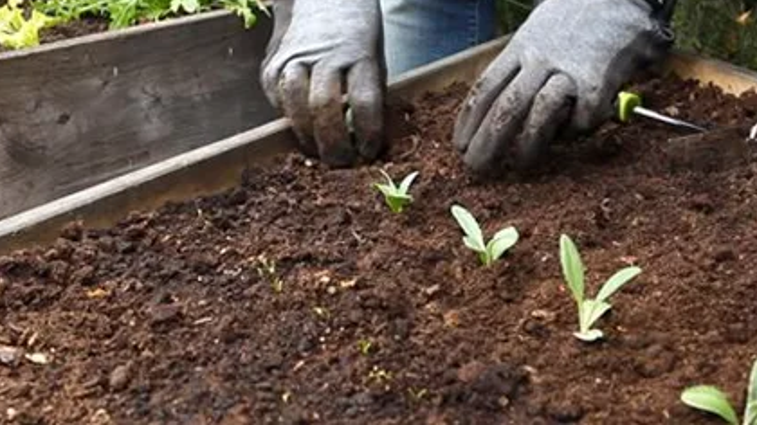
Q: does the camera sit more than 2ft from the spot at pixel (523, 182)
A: yes
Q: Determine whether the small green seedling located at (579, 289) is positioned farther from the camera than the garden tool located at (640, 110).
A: no
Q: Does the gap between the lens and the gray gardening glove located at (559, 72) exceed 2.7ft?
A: yes
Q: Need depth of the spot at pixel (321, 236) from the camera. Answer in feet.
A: 4.9ft
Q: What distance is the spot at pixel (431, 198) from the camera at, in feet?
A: 5.1ft
